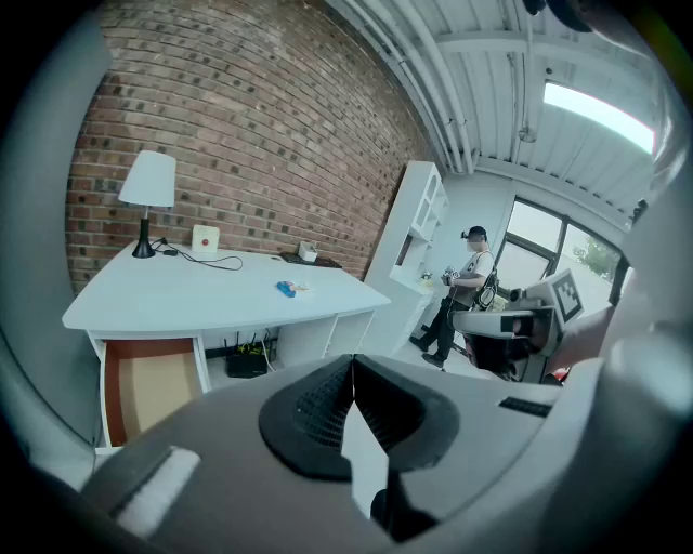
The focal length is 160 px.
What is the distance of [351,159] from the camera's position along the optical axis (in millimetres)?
1043

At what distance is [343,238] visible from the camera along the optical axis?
4.373ft

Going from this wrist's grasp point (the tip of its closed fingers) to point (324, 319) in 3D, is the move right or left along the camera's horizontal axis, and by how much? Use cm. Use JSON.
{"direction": "left", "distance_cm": 13.6}

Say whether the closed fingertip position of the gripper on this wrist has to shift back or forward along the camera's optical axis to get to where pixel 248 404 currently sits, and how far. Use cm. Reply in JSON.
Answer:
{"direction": "back", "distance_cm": 6.4}

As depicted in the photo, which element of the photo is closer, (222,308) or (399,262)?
(222,308)

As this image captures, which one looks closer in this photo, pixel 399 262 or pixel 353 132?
pixel 353 132

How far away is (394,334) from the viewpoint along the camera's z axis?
1.447m

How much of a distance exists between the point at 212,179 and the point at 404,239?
4.697ft

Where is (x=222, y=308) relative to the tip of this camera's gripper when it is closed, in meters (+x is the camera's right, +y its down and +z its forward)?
(-0.336, 0.036, 0.240)

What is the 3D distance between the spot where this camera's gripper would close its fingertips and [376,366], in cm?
1.9

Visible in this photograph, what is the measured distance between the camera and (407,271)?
2.053 metres

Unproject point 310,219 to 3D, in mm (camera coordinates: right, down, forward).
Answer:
(-273, -367, 1041)

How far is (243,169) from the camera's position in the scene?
25.18 inches

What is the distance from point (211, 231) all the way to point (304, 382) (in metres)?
0.872

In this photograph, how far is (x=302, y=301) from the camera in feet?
1.830

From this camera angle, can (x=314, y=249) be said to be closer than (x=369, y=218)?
Yes

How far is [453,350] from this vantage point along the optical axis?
1998 millimetres

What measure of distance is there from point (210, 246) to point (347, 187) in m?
0.956

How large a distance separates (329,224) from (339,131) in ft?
2.146

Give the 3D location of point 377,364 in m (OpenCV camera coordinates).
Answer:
(0.016, 0.057, 0.095)

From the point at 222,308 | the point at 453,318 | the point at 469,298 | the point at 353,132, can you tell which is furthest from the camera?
the point at 469,298

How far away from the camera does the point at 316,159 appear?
878 millimetres

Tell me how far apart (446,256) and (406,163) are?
4.759 ft

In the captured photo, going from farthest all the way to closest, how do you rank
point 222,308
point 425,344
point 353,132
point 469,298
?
point 425,344 > point 469,298 > point 353,132 > point 222,308

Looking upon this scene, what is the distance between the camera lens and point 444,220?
2.257 metres

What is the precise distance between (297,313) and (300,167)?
0.841 meters

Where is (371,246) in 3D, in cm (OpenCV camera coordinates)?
(21.1, -28.6, 165.0)
